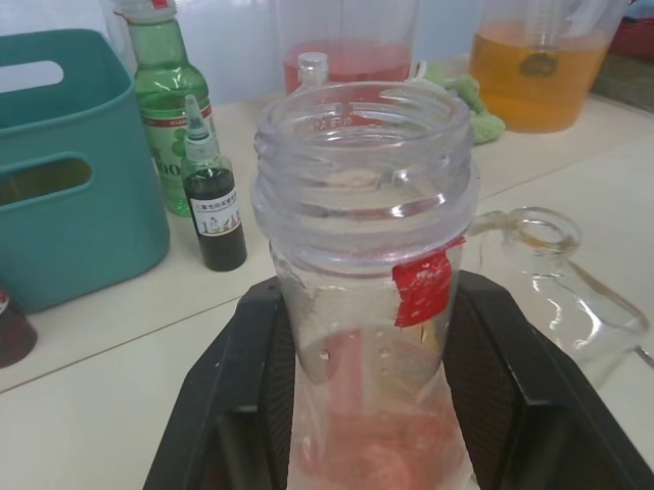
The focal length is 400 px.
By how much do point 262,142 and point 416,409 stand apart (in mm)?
62

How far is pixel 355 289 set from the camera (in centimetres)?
6.5

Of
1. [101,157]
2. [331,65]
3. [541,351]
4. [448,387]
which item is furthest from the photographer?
[331,65]

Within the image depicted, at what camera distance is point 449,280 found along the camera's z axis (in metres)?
0.069

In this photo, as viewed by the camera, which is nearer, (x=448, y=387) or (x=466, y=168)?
(x=466, y=168)

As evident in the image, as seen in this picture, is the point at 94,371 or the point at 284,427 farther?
the point at 94,371

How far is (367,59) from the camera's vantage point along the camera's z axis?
1.443 ft

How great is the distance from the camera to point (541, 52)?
0.468 meters

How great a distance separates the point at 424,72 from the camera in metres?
0.510

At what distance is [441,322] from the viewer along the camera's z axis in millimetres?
73

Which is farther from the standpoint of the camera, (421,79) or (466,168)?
(421,79)

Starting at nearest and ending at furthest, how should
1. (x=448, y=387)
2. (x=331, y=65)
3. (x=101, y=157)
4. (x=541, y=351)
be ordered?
(x=541, y=351) < (x=448, y=387) < (x=101, y=157) < (x=331, y=65)

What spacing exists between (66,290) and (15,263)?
0.039 metres

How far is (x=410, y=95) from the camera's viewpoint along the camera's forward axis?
3.03 inches

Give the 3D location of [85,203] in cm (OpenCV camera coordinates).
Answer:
(-16.1, -2.6, 27.0)

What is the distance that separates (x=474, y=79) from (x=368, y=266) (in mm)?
562

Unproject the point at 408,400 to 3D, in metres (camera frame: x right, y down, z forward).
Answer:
(0.017, 0.032, 0.082)

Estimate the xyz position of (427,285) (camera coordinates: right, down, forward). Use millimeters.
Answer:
(17, 7, 66)

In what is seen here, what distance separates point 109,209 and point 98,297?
0.308 feet

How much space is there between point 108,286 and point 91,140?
0.141m

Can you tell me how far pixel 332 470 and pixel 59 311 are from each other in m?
0.317

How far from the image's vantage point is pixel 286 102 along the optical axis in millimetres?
78

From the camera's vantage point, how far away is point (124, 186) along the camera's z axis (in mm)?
284
